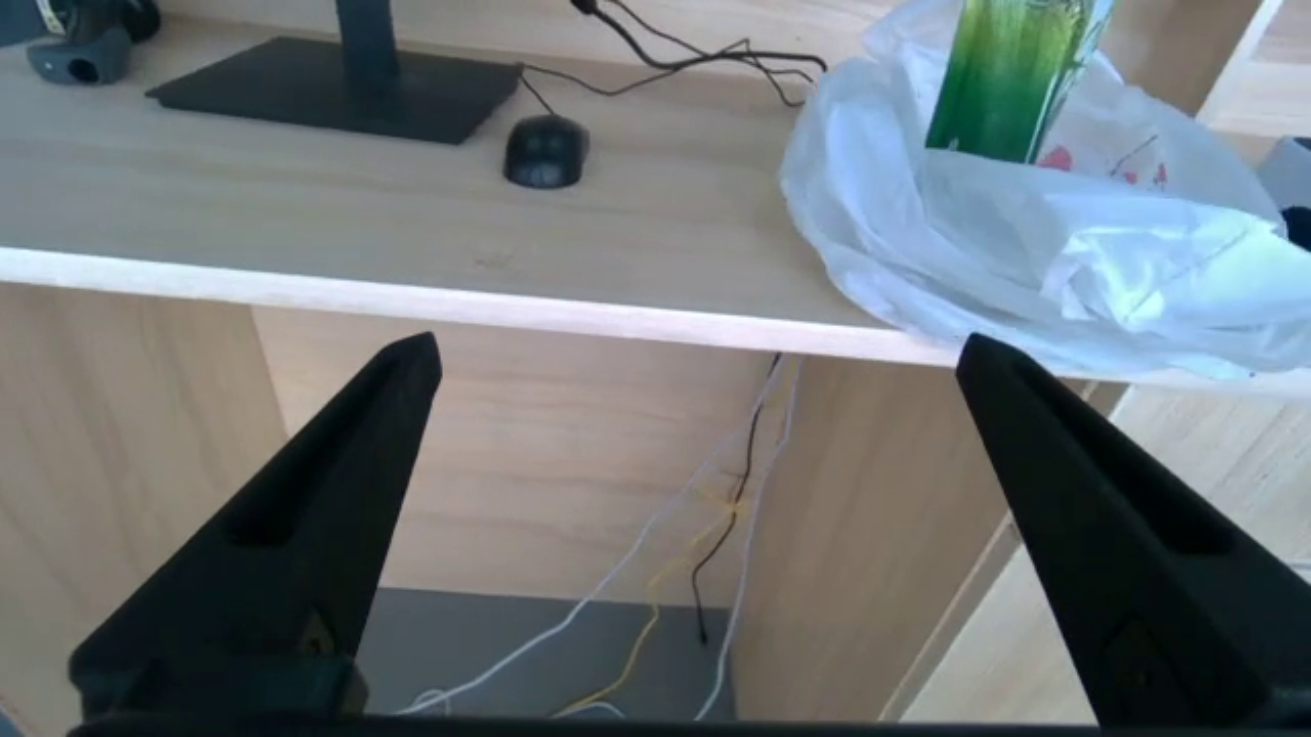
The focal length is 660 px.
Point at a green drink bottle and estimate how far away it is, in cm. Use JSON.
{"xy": [1017, 74], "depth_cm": 31.8}
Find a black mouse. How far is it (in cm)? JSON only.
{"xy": [545, 150], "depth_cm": 39.9}
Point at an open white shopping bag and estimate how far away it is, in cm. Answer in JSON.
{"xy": [1025, 226], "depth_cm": 25.0}
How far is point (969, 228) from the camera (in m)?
0.273
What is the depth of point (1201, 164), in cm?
37.5
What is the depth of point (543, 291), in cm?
31.4
